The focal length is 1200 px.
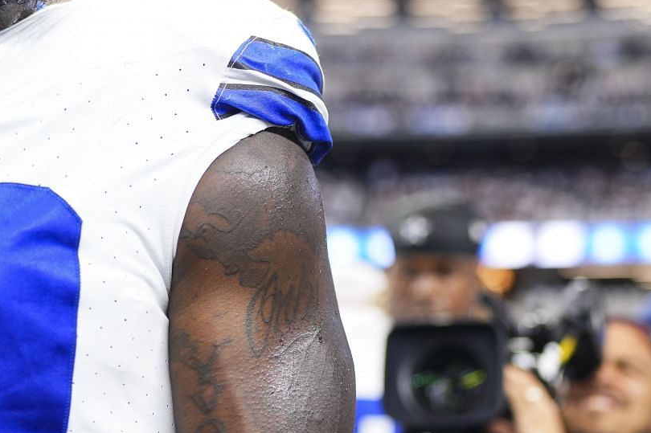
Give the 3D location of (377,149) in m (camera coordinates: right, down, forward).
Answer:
(1.36, -1.78, 31.97)

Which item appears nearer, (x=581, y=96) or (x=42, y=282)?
(x=42, y=282)

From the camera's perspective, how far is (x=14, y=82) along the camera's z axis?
53.9 inches

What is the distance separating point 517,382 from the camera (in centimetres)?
278

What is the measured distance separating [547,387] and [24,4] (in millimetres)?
1719

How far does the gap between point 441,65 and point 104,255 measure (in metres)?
31.6

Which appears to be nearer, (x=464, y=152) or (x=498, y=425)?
(x=498, y=425)

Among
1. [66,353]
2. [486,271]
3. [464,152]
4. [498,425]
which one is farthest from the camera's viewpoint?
[464,152]

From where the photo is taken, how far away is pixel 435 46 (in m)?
32.4

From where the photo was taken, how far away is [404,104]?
31.7 m

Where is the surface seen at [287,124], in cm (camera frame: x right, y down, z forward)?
(-4, -10, 132)

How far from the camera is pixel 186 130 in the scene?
4.22 feet

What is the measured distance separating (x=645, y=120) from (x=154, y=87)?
3023cm

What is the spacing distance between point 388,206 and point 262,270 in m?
29.5

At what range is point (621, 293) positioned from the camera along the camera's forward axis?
29783 mm

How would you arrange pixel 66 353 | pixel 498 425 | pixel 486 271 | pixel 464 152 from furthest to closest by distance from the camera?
1. pixel 464 152
2. pixel 486 271
3. pixel 498 425
4. pixel 66 353

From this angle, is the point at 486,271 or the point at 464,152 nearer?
the point at 486,271

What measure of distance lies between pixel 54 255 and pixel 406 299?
2163 millimetres

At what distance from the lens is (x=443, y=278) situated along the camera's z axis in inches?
129

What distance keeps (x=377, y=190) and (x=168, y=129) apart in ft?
101

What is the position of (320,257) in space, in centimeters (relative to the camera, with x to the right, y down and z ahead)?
(-1, 4, 131)

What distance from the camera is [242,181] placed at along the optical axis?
4.16 ft

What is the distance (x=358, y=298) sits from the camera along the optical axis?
22.7 ft
